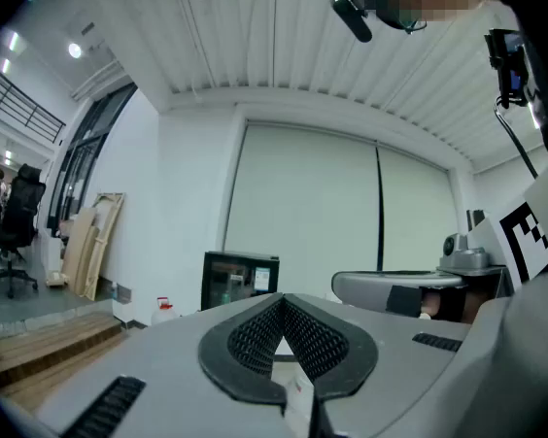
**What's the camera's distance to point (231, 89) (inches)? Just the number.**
58.9

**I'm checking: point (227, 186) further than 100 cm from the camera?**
yes

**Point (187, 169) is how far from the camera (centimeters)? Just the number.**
140.7

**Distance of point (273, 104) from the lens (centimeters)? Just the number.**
154.0

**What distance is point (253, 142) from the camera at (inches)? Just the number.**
65.8

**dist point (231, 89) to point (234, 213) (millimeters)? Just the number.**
1607

